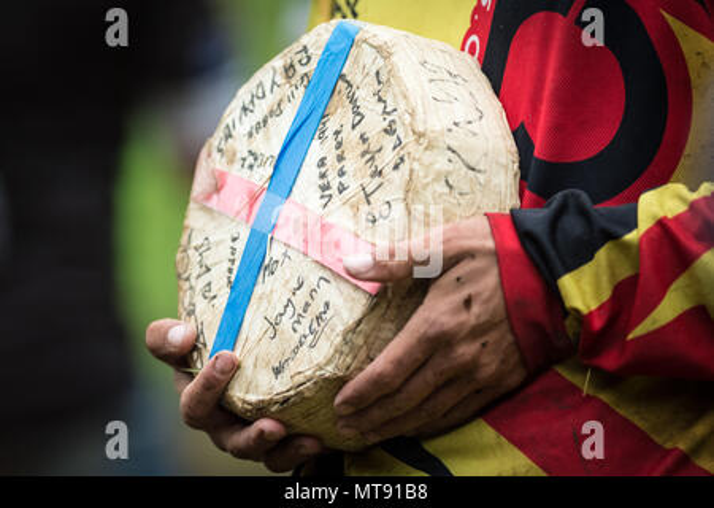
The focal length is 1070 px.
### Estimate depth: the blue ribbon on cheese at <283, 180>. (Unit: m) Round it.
about 0.64 m

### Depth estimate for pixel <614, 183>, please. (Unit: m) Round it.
about 0.59 m

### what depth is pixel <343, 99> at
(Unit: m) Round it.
about 0.63 m

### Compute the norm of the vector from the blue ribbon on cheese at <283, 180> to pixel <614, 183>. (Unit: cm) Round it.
about 19 cm

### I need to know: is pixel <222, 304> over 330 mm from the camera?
yes

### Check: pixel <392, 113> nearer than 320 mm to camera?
no

